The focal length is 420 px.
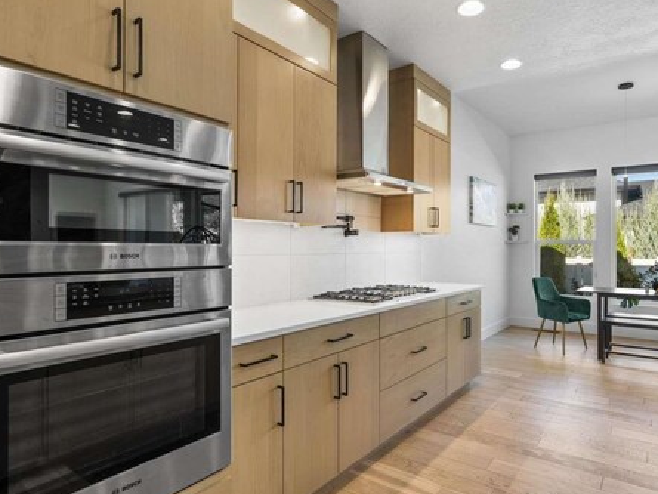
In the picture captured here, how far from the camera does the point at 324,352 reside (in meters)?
2.09

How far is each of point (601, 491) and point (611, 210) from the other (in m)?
4.69

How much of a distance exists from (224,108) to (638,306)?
6286 millimetres

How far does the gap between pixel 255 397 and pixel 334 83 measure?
6.23ft

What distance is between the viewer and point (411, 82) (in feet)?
11.6

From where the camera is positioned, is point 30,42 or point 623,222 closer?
point 30,42

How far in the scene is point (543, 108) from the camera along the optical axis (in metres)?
5.10

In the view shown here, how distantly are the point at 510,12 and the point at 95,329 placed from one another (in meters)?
2.98

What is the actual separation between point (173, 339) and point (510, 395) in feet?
10.0

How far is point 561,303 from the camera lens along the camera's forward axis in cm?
475

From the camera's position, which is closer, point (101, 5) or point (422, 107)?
point (101, 5)

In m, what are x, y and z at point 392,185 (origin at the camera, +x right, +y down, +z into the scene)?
(0.47, -0.45, 3.05)

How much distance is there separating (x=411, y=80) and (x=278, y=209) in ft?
6.57

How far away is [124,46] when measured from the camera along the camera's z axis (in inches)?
51.9

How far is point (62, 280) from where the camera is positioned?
1185mm

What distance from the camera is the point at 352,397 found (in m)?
2.27

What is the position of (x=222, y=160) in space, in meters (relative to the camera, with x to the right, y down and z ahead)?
(-0.37, -0.31, 1.57)

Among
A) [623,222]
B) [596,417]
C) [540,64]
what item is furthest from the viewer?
[623,222]

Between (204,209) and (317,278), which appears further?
(317,278)

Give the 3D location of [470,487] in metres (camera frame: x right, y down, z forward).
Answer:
(0.76, 1.28, 2.18)

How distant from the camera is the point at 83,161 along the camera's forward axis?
1.21 metres

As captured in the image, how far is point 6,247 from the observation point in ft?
3.60

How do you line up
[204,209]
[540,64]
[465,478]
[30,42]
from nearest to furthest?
[30,42] < [204,209] < [465,478] < [540,64]
